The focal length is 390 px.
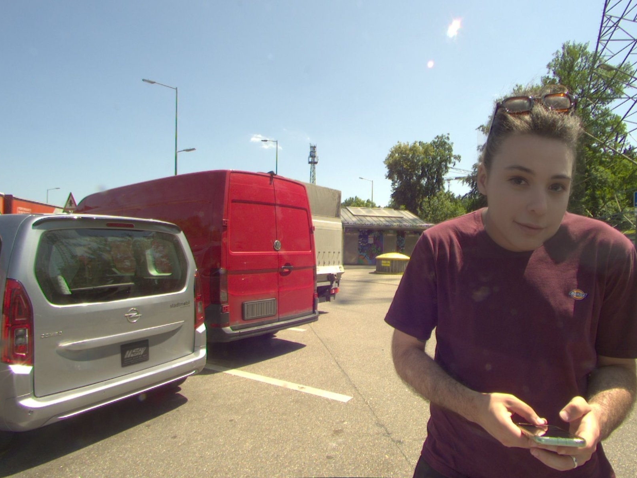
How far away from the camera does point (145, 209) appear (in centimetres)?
616

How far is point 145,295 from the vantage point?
349cm

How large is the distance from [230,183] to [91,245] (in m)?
2.09

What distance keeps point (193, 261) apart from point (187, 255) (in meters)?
0.10

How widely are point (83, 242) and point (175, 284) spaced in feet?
2.88

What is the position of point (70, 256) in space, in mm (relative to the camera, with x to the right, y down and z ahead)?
(-2071, 137, 3295)

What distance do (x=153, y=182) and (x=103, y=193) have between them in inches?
66.5

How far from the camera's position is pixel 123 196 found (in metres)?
6.69

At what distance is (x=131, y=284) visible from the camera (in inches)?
132

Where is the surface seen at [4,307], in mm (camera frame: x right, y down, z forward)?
(-2183, 452, 2766)

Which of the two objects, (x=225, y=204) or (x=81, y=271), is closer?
(x=81, y=271)

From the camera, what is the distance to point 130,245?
162 inches

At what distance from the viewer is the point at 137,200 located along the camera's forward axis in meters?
6.37

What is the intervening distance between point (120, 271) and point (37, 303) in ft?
2.01

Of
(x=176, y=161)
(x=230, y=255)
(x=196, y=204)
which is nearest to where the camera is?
(x=230, y=255)

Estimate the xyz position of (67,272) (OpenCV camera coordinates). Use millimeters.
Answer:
(-2104, 265, 3306)

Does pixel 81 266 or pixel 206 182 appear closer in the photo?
pixel 81 266

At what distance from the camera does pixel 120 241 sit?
335cm

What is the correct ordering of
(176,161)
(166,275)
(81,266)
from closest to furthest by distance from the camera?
(81,266) → (166,275) → (176,161)

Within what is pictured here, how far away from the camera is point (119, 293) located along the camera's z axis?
10.8 ft

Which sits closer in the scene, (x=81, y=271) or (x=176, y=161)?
(x=81, y=271)

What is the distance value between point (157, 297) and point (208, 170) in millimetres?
2132

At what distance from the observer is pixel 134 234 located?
361 cm
